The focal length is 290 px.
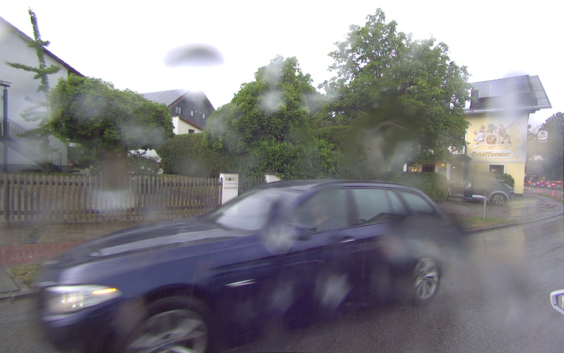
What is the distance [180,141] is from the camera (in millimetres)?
21305

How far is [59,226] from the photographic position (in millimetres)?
6539

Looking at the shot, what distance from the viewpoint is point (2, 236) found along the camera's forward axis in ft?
18.7

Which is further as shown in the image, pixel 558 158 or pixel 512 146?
pixel 558 158

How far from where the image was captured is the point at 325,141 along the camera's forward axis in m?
12.5

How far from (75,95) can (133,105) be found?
1725mm

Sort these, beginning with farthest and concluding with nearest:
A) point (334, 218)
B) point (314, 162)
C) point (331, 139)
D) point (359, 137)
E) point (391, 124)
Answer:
point (391, 124) → point (331, 139) → point (359, 137) → point (314, 162) → point (334, 218)

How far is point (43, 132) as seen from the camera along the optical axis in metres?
14.6

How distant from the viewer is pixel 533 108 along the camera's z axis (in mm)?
22575

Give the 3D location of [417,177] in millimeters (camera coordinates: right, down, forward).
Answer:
(6896, -48, 14936)

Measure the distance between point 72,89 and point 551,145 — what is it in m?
93.7

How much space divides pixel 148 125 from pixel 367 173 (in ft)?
29.3

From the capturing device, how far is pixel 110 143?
1075 centimetres

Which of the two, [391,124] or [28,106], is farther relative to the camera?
[28,106]

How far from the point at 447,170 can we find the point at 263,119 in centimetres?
2123

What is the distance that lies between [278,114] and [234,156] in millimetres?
2174

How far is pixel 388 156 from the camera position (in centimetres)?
1426

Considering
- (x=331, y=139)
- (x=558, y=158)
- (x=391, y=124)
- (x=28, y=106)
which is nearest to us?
(x=331, y=139)

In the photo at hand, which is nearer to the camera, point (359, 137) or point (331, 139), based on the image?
point (359, 137)

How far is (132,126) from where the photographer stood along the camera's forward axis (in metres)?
10.3

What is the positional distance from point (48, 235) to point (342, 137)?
32.6 feet

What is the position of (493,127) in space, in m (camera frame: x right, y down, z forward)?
(17.36, -4.08, 23.94)

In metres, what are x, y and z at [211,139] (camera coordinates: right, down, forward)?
(-2.71, -1.39, 10.81)
